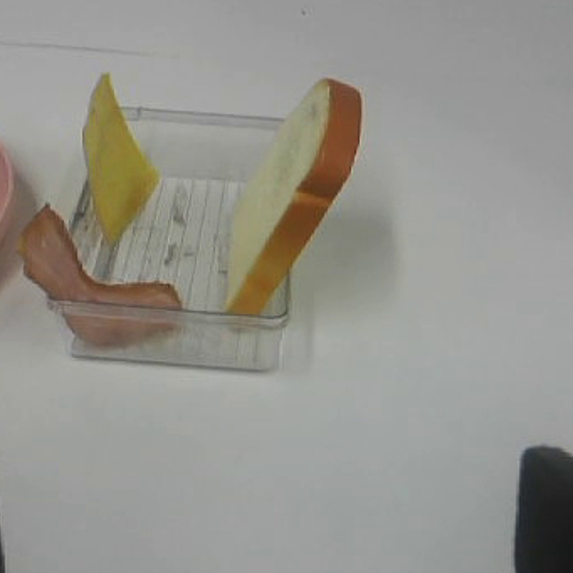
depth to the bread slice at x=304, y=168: 43.3 cm
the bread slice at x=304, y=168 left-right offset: 3.6 cm right
